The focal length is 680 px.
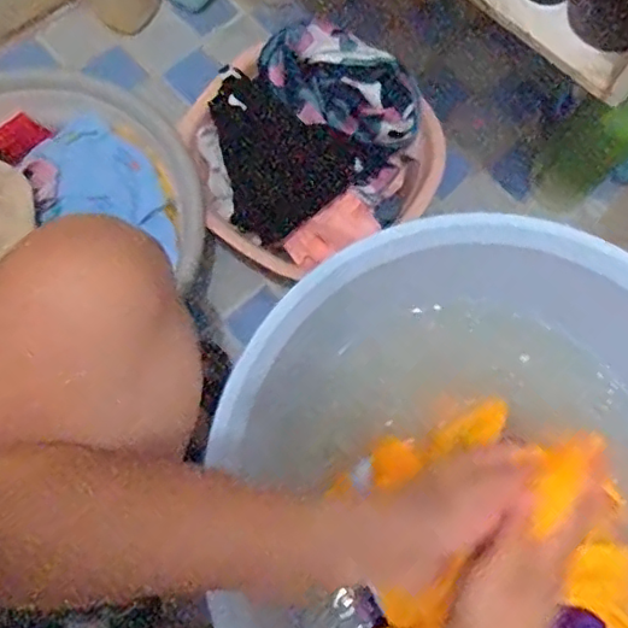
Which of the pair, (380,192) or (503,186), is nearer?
(380,192)

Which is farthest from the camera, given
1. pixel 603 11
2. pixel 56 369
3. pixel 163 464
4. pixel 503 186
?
pixel 503 186

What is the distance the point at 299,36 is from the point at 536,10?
0.848ft

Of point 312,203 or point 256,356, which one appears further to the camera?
point 312,203

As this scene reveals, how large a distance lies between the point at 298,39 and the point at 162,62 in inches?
11.57

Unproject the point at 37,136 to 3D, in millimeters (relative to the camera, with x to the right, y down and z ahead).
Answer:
(-313, -203, 768)

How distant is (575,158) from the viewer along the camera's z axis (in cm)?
82.3

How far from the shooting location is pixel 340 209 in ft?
2.389

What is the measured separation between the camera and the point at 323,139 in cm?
71.6

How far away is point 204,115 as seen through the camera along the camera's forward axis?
2.497 feet

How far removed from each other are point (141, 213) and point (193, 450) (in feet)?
1.220

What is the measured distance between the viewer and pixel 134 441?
1.369 feet

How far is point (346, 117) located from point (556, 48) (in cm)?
24.1

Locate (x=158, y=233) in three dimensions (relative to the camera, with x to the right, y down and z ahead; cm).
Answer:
(-16.8, -9.0, 73.9)

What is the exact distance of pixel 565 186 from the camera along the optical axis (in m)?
0.833

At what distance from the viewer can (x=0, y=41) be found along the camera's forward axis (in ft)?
2.875

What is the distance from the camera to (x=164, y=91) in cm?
90.8

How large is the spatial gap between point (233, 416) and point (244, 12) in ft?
2.115

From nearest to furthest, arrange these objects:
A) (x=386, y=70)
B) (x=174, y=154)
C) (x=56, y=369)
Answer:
(x=56, y=369) → (x=386, y=70) → (x=174, y=154)

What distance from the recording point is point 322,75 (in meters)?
0.693

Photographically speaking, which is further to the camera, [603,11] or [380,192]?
[380,192]

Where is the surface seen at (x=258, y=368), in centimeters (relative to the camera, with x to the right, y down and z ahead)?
(-3.8, 3.6, 47.5)

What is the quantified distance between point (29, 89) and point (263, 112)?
0.875 ft
